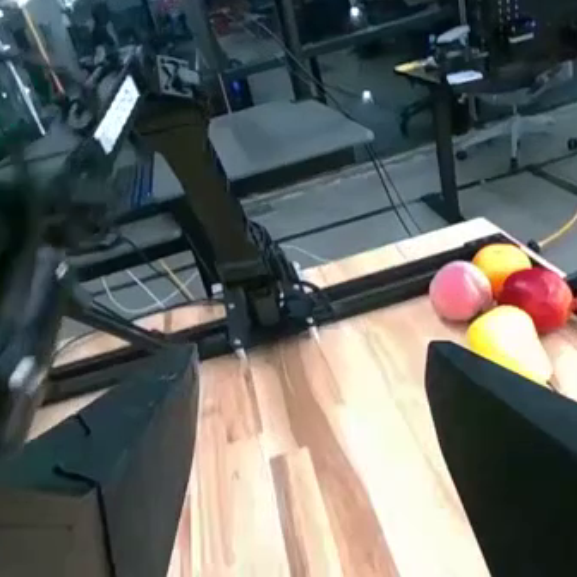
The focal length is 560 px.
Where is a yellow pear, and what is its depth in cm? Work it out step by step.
Position in the image: (504, 339)
Edge pixels: (474, 320), (547, 355)
Apparent size = sqrt((547 - 474)^2 + (355 - 320)^2) = 81 px
Actual size ≈ 8.3 cm
Depth = focal length * actual size / apparent size = 560 * 8.3 / 81 = 57.4 cm
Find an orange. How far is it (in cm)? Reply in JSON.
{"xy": [500, 260], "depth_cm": 73.5}
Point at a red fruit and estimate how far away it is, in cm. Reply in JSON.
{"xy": [534, 287], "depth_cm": 64.7}
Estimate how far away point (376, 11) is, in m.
3.634
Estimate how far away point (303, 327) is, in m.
0.803
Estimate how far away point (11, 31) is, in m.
3.442
